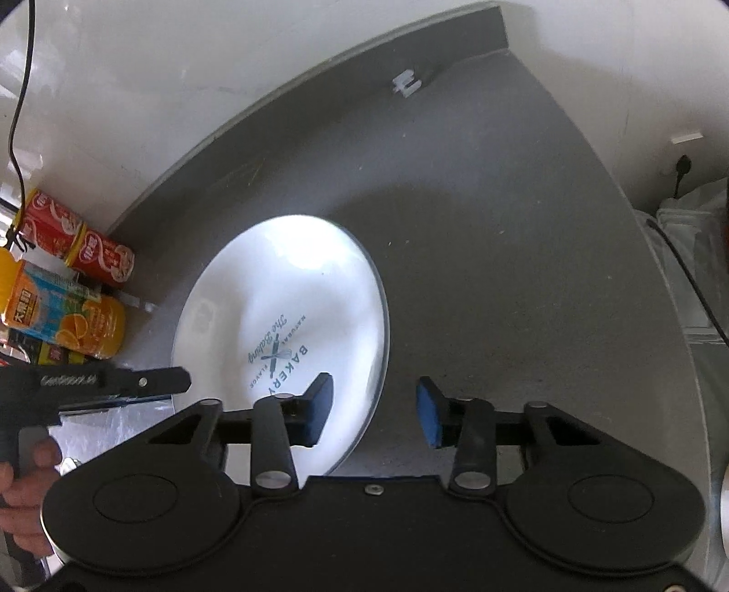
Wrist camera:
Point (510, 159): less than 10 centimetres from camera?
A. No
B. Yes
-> A
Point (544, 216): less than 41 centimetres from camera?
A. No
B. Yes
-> B
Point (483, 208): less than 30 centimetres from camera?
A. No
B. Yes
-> B
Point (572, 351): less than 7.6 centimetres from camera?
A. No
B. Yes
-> A
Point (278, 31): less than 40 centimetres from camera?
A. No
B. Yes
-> B
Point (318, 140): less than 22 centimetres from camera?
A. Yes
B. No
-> B
